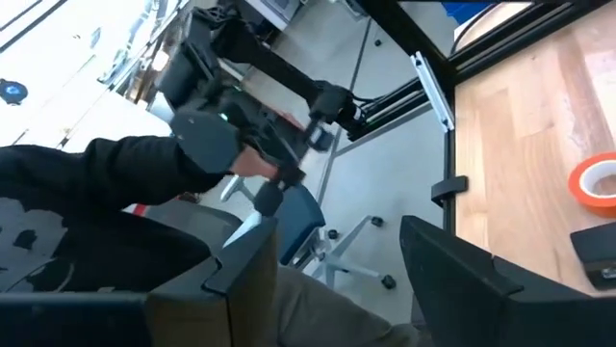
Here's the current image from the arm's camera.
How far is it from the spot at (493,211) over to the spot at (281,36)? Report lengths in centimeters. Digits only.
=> 593.6
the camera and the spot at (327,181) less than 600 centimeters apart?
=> yes
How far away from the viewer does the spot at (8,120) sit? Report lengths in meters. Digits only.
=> 3.799
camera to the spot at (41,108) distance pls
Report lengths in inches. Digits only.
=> 161.4
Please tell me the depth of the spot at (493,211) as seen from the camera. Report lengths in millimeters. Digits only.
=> 408
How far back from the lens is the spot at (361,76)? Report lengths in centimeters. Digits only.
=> 308.2
